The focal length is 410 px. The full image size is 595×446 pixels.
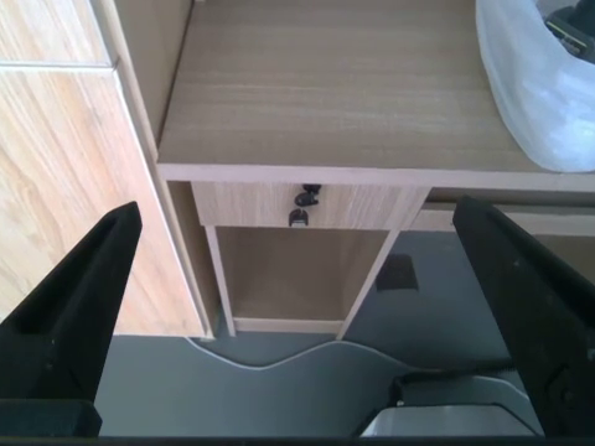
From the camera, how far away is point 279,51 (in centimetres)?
56.7

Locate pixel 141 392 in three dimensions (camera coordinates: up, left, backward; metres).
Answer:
(-0.416, 0.382, -0.969)

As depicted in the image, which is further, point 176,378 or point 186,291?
point 176,378

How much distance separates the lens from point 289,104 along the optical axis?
1.663ft

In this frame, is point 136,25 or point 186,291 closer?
point 136,25

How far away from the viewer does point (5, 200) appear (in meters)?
0.504

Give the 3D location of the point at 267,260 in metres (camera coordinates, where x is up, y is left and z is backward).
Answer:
(-0.099, 0.080, -1.060)

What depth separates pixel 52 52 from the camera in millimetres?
335

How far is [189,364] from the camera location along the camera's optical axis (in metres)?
1.018

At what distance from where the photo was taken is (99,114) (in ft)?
1.291

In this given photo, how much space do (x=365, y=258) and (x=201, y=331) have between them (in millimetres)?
419

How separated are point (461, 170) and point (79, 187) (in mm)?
447

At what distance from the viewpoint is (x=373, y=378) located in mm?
1044

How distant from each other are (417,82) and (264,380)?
777 mm

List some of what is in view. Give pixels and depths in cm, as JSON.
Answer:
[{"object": "bag", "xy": [568, 86], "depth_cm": 40.7}]

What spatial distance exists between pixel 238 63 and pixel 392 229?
310 mm

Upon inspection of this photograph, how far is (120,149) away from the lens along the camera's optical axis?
0.434 metres

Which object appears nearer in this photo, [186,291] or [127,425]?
[186,291]
